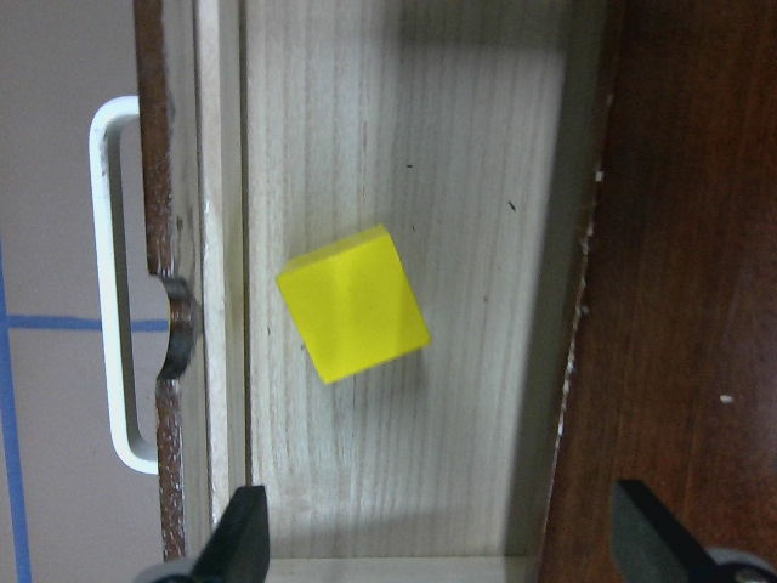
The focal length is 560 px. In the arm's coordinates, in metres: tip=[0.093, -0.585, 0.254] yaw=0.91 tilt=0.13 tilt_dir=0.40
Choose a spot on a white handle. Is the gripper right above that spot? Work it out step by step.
White handle: pixel (136, 452)
Going straight down, the gripper lands at: (388, 362)
Offset right in the image ≈ -0.119 m
Offset up in the image ≈ -0.029 m
Image right, in the arm's axes = (cos(yaw), sin(yaw)) = (cos(0.91), sin(0.91)) = (0.614, 0.790)
Image up, in the arm's axes = (-sin(yaw), cos(yaw)) = (-0.790, 0.614)
Move = offset right * image right + offset up * image up = -0.119 * (0.614, 0.790) + (-0.029) * (-0.790, 0.614) = (-0.050, -0.112) m
Goal = tip + move = (0.093, -0.585) + (-0.050, -0.112) = (0.043, -0.697) m
Distance to move = sqrt((-0.050)^2 + (-0.112)^2) = 0.123 m
Lined up (within 0.02 m)? 0.123 >= 0.02, so no
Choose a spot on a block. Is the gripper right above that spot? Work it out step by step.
Block: pixel (346, 292)
Going straight down, the gripper lands at: (388, 362)
Offset right in the image ≈ -0.022 m
Offset up in the image ≈ 0.046 m
Image right, in the arm's axes = (cos(yaw), sin(yaw)) = (cos(0.91), sin(0.91)) = (0.614, 0.790)
Image up, in the arm's axes = (-sin(yaw), cos(yaw)) = (-0.790, 0.614)
Move = offset right * image right + offset up * image up = -0.022 * (0.614, 0.790) + 0.046 * (-0.790, 0.614) = (-0.050, 0.011) m
Goal = tip + move = (0.093, -0.585) + (-0.050, 0.011) = (0.043, -0.574) m
Distance to move = sqrt((-0.050)^2 + 0.011^2) = 0.051 m
Lined up (within 0.02 m)? 0.051 >= 0.02, so no
